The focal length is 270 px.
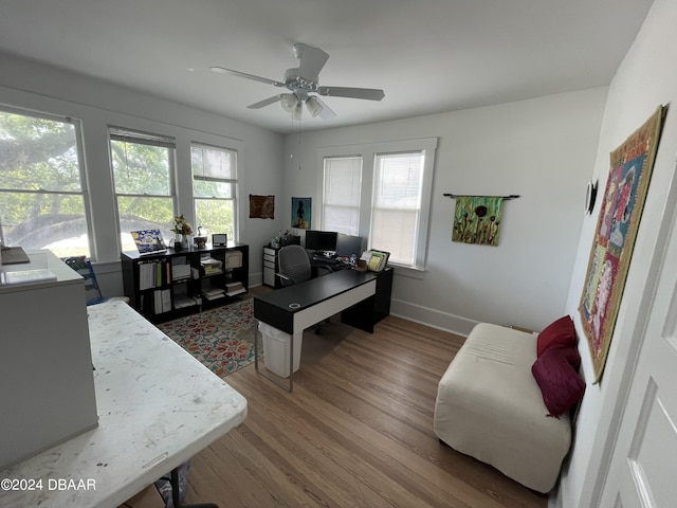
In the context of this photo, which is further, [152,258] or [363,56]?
[152,258]

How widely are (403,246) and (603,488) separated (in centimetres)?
289

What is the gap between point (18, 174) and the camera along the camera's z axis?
248 cm

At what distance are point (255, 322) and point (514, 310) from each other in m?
2.70

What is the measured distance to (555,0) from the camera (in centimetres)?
139

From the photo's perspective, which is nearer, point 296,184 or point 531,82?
point 531,82

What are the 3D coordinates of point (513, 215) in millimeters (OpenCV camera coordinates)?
(1832, -404, 2855)

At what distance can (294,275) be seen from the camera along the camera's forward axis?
318cm

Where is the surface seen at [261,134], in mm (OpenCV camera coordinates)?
(-1225, -1901, 4359)

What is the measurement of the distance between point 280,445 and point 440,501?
973mm

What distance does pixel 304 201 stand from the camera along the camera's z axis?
15.1ft

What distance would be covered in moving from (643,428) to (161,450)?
1.35m

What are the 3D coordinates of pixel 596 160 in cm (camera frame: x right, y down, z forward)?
(224, -81, 237)

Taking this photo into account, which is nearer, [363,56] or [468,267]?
[363,56]

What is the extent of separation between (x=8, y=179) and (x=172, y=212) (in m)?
1.37

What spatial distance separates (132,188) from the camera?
3.18 meters

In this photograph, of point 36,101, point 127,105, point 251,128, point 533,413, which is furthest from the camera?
point 251,128

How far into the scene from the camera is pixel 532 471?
4.90 ft

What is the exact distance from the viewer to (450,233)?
3260 millimetres

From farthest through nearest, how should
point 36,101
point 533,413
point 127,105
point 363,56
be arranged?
point 127,105 → point 36,101 → point 363,56 → point 533,413

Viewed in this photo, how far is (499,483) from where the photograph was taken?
62.9 inches

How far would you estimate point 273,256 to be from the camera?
447cm

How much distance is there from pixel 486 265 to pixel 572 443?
75.5 inches
